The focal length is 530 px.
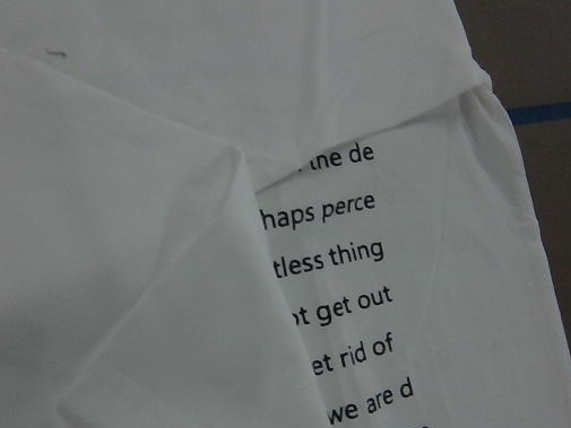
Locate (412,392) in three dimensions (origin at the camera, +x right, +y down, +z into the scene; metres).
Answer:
(0.060, 0.085, 0.244)

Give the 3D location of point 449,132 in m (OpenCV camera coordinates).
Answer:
(0.086, -0.043, 0.275)

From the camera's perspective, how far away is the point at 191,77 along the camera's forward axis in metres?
0.23

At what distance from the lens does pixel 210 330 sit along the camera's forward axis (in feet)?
0.70

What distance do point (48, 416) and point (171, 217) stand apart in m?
0.09

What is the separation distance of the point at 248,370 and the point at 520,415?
15.1 centimetres

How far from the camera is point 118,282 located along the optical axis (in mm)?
205

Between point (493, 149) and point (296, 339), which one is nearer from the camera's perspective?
point (296, 339)

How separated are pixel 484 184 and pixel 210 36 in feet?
0.52

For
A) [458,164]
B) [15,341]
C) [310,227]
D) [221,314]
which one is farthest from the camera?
[458,164]

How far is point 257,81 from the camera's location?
9.49 inches

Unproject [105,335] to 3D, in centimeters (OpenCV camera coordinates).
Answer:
(-6.8, 4.6, 20.1)

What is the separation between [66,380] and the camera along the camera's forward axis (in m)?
0.19

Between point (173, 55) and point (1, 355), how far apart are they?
13.5cm

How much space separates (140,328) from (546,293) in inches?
8.51

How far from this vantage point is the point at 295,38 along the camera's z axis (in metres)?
0.25

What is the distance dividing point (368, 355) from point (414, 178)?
90 millimetres

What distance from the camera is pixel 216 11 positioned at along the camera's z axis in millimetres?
240

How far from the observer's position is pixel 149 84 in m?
0.22

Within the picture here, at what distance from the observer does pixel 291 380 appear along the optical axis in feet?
0.73

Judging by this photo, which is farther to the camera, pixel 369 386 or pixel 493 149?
pixel 493 149

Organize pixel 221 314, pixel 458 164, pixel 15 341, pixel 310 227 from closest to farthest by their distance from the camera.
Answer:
1. pixel 15 341
2. pixel 221 314
3. pixel 310 227
4. pixel 458 164
